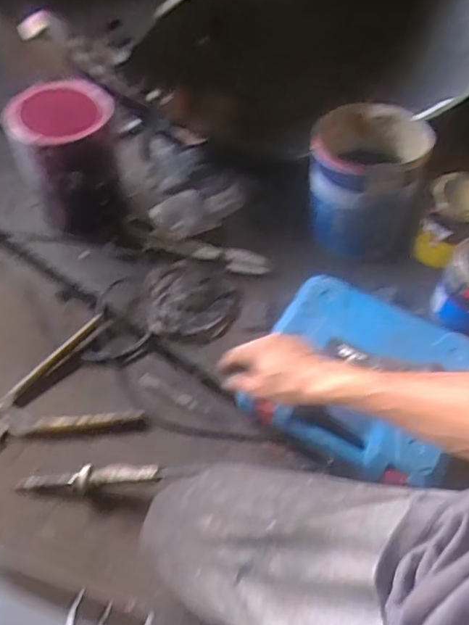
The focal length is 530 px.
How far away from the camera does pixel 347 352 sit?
0.733 meters

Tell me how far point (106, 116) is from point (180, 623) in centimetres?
69.5

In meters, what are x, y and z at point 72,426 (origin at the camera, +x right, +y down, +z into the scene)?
(-0.229, 0.162, 0.755)

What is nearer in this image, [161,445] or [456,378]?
[456,378]

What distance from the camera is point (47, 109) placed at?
83.2 cm

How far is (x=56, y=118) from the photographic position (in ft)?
2.721

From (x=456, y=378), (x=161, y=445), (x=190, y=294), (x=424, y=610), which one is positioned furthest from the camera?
(x=190, y=294)

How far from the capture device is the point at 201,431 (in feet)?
2.461

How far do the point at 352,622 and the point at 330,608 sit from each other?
0.071 ft

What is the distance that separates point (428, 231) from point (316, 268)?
7.37 inches

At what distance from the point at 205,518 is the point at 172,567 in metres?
0.065

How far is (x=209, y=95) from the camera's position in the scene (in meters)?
1.145

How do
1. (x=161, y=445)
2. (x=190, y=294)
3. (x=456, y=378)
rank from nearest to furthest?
(x=456, y=378) → (x=161, y=445) → (x=190, y=294)

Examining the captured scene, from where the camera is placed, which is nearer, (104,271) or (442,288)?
(442,288)

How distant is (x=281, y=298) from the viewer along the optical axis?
874mm

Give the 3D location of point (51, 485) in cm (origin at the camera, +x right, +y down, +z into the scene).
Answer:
(-24.1, 22.7, 69.8)

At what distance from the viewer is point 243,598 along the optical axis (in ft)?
1.620

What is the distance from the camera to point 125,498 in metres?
0.698

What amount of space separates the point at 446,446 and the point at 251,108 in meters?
0.949

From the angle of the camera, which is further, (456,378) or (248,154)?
(248,154)

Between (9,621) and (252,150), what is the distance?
77.6cm

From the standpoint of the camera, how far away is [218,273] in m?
0.875

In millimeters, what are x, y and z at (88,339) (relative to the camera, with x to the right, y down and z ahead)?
(-222, 42, 815)
